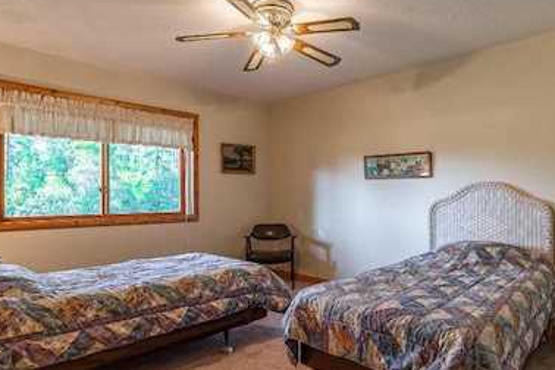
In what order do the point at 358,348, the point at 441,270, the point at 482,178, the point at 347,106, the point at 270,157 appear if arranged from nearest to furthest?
the point at 358,348 → the point at 441,270 → the point at 482,178 → the point at 347,106 → the point at 270,157

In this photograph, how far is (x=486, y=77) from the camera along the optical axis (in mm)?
3584

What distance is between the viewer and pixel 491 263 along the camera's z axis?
10.0 feet

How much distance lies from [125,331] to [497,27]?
3.58 m

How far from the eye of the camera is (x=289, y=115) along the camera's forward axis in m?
5.55

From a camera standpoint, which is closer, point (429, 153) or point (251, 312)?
point (251, 312)

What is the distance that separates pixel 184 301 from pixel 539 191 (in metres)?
3.08

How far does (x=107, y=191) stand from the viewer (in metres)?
4.31

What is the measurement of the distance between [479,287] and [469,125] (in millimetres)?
1880

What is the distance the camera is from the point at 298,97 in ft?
17.7

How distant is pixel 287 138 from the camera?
220 inches

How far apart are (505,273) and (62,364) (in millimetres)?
2974

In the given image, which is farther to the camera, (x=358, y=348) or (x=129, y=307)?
(x=129, y=307)

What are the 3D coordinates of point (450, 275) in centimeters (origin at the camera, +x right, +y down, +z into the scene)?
(133, 69, 284)

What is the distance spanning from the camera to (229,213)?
208 inches

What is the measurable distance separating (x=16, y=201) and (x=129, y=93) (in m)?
1.54

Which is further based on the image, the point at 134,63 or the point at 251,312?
the point at 134,63

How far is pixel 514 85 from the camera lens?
3405 millimetres

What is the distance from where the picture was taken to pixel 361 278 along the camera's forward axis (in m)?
2.70

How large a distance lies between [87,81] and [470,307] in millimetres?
4034

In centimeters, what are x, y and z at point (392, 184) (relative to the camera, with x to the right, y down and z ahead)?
(133, 0, 432)

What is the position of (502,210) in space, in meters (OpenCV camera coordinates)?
(2.08, 0.24, 3.39)

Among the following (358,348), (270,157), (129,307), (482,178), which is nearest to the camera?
(358,348)
